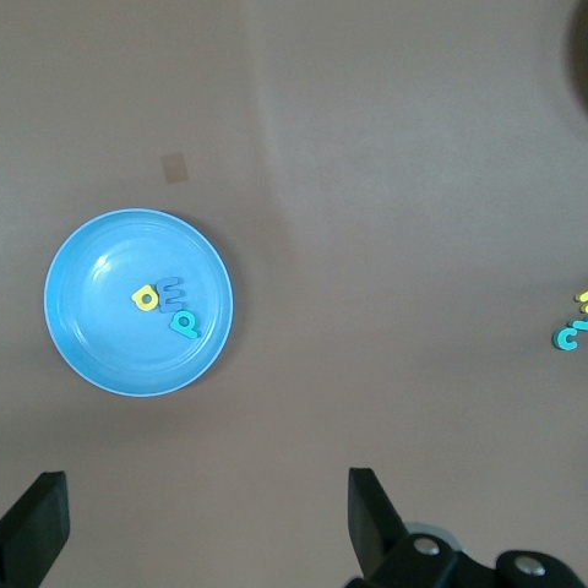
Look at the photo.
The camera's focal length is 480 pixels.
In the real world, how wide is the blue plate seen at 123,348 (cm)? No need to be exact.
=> 20
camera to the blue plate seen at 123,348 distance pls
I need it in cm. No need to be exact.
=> 52
